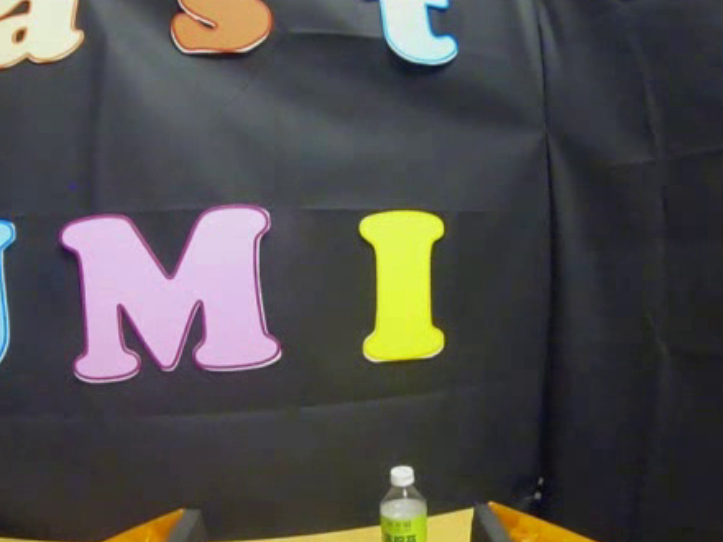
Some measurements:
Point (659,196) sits 846 millimetres from the camera.
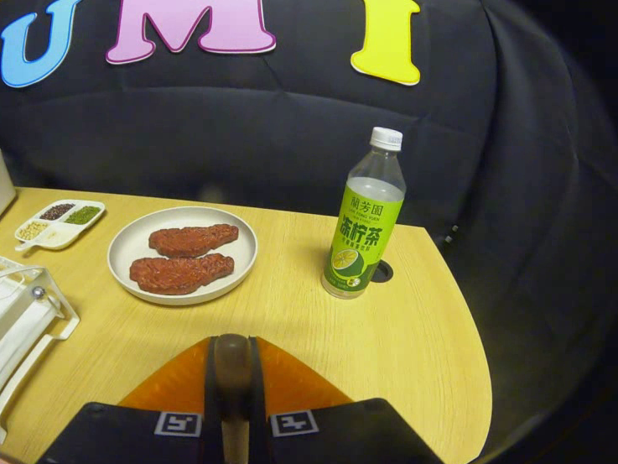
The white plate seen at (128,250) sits 311 millimetres from the camera.
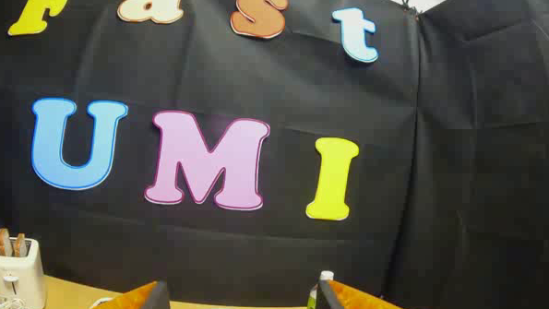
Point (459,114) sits 926 millimetres from the camera.
